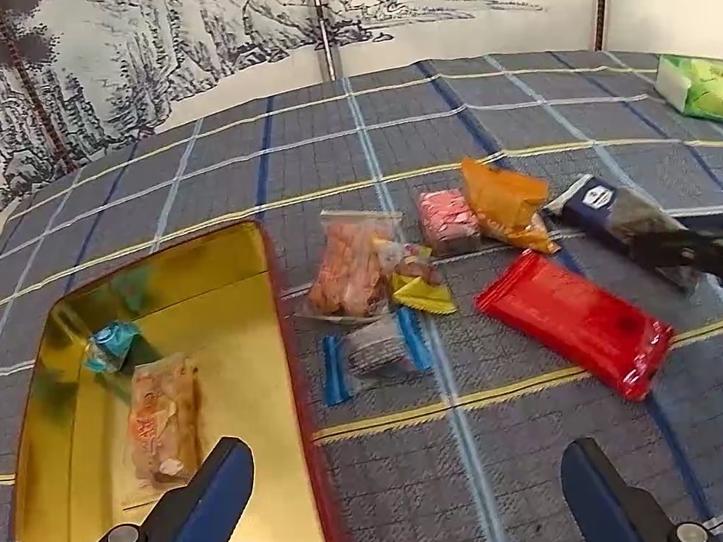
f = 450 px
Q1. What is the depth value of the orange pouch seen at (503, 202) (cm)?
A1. It's 27.9 cm away.

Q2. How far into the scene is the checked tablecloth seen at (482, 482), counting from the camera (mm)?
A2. Roughly 204 mm from the viewpoint.

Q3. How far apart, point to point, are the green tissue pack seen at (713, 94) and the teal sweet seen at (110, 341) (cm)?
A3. That's roughly 64.6 cm.

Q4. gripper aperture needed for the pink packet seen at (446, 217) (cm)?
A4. About 3.6 cm.

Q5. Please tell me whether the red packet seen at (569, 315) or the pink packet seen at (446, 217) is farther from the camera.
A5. I think the pink packet.

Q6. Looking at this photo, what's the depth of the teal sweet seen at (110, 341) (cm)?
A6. 25.1 cm or so.

